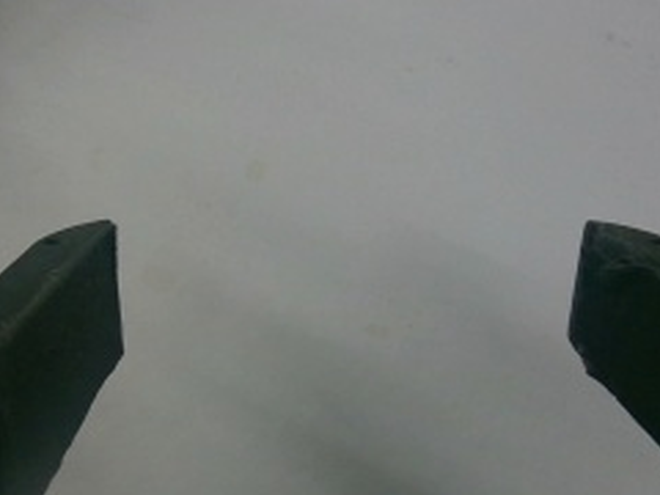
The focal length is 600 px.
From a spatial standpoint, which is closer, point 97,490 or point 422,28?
point 97,490

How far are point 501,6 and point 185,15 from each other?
113 mm

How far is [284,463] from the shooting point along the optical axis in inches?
5.37

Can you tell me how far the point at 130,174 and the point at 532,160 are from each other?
119 mm

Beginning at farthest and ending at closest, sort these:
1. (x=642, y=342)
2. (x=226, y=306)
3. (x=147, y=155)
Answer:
(x=147, y=155)
(x=226, y=306)
(x=642, y=342)

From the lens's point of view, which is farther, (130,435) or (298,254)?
(298,254)

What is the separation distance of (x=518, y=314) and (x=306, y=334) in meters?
0.055

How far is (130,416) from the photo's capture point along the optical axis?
13.8 cm

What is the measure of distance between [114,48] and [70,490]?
5.39 inches

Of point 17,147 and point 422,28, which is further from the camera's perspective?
point 422,28

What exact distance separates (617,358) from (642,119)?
0.439 feet

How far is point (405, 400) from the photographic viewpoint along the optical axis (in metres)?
0.146

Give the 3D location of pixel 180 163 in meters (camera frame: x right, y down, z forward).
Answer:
(-0.044, -0.025, 0.173)

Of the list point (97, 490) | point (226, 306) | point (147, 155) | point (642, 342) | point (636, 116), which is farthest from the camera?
point (636, 116)

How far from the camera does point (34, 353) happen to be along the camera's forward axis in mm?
70

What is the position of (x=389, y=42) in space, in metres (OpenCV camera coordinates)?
(0.020, -0.070, 0.203)

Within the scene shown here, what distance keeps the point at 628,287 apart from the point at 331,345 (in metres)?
0.080

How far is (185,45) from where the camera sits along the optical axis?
0.642 feet

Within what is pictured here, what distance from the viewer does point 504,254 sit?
0.167 metres

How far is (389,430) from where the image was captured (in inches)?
5.59

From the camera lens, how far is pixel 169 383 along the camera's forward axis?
0.143 metres

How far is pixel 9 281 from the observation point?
74 millimetres

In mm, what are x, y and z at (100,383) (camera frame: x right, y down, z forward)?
(-35, 21, 89)
